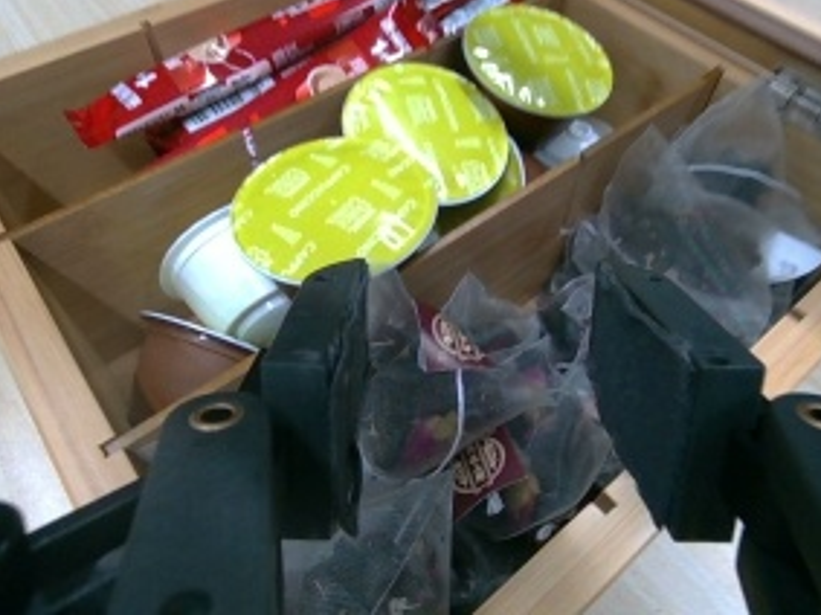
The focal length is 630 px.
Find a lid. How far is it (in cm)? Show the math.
Location: (335, 204)
Endpoints: (232, 222), (433, 193)
Size in the image = sqrt((433 - 232)**2 + (222 - 193)**2) = 203 px
Physical size ~ 5.1 cm
Distance from the camera = focal length * physical size / size in the image = 630 * 5.1 / 203 = 15.8 cm
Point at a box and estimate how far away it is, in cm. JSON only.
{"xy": [65, 216], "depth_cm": 16.5}
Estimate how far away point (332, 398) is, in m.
0.073
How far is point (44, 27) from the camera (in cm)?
34.4
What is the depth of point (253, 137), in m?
0.188
